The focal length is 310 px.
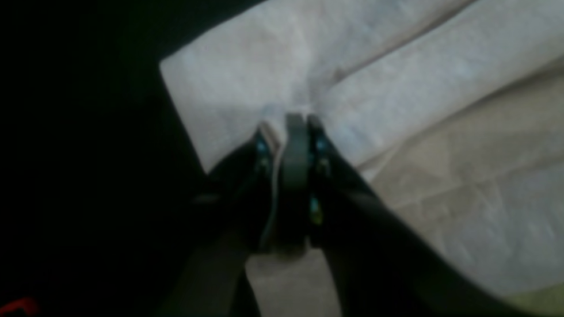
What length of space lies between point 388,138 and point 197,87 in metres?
0.10

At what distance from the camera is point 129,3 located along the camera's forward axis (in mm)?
169

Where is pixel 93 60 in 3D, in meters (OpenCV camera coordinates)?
(-0.109, -0.057, 0.181)

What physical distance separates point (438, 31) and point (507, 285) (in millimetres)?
129

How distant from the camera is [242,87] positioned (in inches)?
6.32

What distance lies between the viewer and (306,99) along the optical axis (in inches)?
6.04

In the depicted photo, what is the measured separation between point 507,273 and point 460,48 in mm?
112

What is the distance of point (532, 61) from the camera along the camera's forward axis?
130 millimetres

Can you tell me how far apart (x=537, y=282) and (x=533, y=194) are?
4.5 centimetres

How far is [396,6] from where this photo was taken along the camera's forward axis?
0.453 ft

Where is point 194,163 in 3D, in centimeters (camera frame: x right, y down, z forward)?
(-5.0, 0.3, 18.0)

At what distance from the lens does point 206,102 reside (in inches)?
6.51

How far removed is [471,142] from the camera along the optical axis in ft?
0.48

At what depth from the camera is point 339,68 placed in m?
0.15

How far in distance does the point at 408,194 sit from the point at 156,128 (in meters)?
0.14

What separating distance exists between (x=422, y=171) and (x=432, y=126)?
0.02 metres

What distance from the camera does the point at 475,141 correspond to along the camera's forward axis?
0.476 feet

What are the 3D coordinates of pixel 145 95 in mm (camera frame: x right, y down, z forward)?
(-77, -36, 178)
